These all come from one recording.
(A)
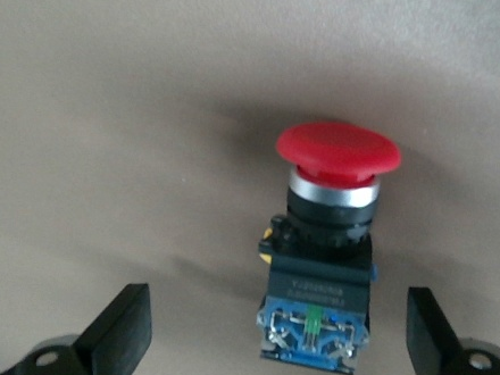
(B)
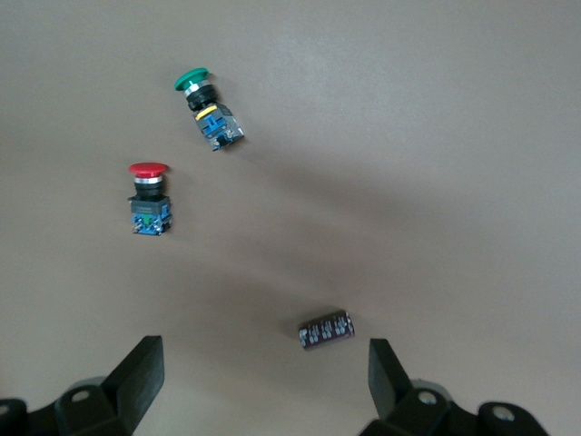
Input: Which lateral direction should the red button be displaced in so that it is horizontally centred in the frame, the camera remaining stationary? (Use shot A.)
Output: left
